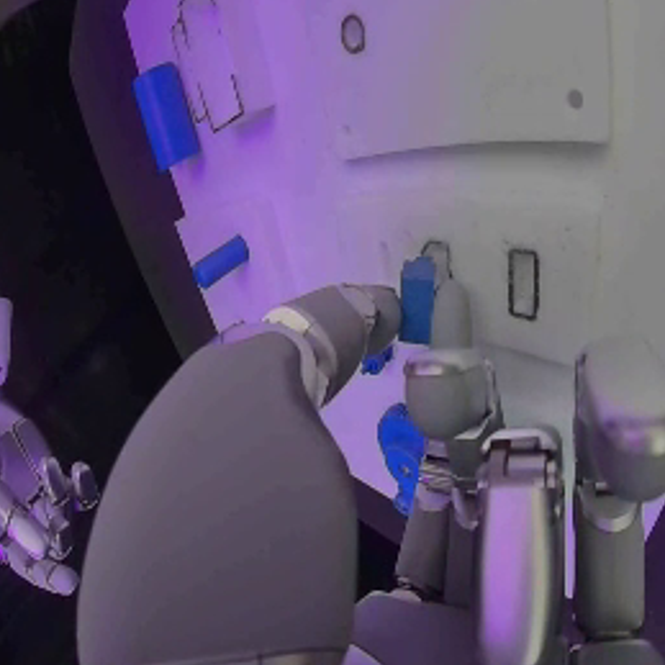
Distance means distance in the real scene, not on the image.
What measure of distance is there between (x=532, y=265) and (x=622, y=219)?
3.3 cm

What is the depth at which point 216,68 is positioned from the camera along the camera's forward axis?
0.168 meters

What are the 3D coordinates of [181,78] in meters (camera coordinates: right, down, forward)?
(-0.106, -0.142, 0.213)

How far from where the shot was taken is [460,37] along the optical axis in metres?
0.091

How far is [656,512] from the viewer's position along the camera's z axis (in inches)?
4.00

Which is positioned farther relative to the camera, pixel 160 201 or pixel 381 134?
pixel 160 201

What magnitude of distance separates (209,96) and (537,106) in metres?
0.171

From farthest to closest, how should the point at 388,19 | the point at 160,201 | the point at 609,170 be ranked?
the point at 160,201 > the point at 388,19 > the point at 609,170

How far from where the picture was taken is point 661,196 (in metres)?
0.069

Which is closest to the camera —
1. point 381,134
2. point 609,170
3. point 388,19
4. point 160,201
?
point 609,170

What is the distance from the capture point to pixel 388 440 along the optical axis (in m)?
0.215

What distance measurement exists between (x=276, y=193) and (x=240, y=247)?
39 mm

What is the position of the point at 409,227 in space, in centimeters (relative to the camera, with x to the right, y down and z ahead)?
(3.0, -3.5, 13.8)

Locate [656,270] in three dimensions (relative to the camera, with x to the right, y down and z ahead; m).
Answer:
(0.098, -0.020, 0.078)

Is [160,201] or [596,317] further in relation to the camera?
[160,201]

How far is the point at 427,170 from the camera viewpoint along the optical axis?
0.416ft

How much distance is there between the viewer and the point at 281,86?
6.39 inches

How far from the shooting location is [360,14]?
11.0 cm

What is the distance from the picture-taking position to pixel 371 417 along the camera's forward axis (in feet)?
0.784

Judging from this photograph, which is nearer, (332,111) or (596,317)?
(596,317)

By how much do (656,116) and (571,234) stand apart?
0.040 meters

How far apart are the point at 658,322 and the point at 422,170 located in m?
0.096

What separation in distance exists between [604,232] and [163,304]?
57.3 cm
